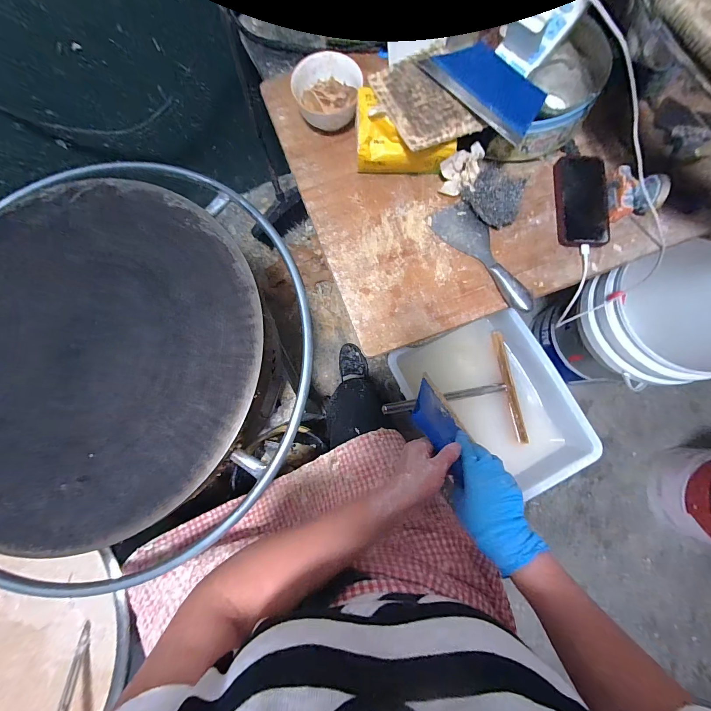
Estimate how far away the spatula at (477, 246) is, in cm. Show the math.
Endpoints: (436, 211), (533, 308)
Physical span ≈ 22.0 cm
Apparent span = √((533 − 436)² + (308 − 211)²) = 137 px
Focal length ≈ 310 px
Distance = focal length × physical span / apparent span = 310 × 22.0 / 137 = 49.8 cm
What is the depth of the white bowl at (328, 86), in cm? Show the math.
Endpoints: (326, 50), (326, 133)
Physical span ≈ 14.0 cm
Apparent span = 133 − 50 = 83 px
Distance = focal length × physical span / apparent span = 310 × 14.0 / 83 = 52.3 cm
